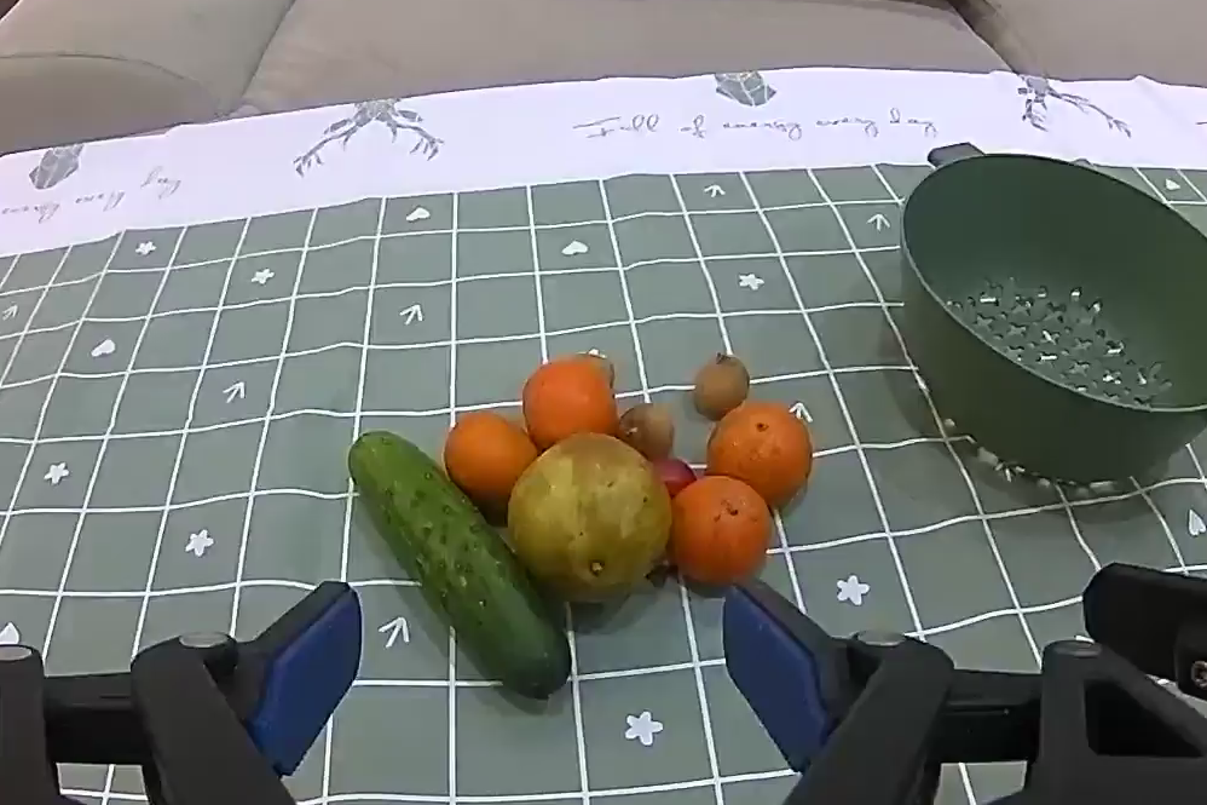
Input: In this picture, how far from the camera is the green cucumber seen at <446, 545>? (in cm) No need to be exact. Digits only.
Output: 34
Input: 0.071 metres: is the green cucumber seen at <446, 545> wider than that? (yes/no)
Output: no
